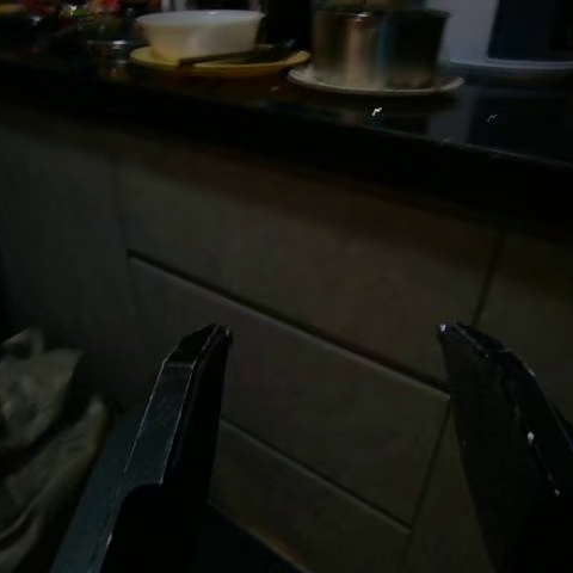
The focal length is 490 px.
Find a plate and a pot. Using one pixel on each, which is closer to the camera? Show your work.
Plate: pixel (301, 76), depth ≈ 52.7 cm
Pot: pixel (367, 42), depth ≈ 47.0 cm
Depths: 47.0 < 52.7
Closer to the camera: pot
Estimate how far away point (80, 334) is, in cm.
86.6
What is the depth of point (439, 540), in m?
0.55
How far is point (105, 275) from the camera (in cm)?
73.3
